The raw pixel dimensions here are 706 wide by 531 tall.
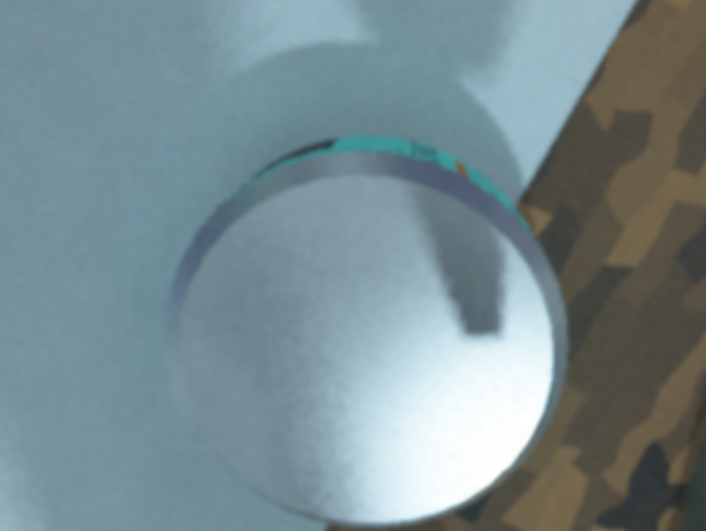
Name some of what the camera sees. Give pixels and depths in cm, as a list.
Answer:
- can (366, 333): 16.9 cm

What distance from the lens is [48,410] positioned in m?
0.22

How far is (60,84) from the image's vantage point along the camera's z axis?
197mm

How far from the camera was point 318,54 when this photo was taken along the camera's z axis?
0.626 ft

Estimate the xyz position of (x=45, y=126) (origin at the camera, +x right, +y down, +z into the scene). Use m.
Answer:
(-0.068, -0.030, 0.199)

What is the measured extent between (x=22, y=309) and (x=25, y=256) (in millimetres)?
14

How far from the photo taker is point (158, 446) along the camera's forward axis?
219 mm

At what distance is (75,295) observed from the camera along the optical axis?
20.9cm

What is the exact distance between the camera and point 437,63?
18.9 centimetres

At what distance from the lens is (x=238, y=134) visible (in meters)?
0.20

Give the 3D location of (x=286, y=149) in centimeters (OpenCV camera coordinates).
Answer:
(-1.5, -2.6, 19.6)

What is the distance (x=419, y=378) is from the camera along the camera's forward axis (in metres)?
0.17
